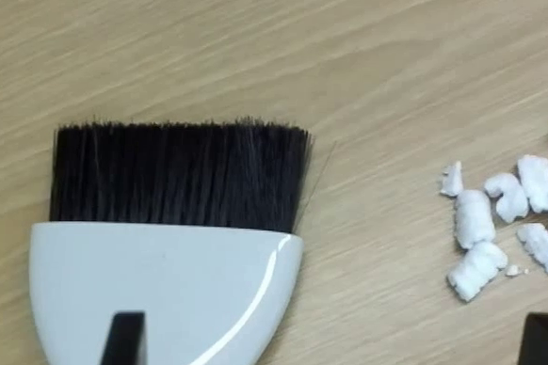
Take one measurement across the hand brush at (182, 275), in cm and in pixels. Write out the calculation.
True size ~ 13.8 cm
Endpoints: (30, 264), (293, 284)
Size in pixels = sqrt((293 - 30)**2 + (284 - 264)**2) = 264 px
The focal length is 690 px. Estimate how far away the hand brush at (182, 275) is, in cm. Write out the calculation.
Depth = focal length * true size / size in pixels = 690 * 13.8 / 264 = 36.1 cm
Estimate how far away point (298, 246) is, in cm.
34.8
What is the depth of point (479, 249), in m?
0.341
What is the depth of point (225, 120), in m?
0.394
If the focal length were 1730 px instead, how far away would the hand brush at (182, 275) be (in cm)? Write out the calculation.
Depth = focal length * true size / size in pixels = 1730 * 13.8 / 264 = 90.4 cm
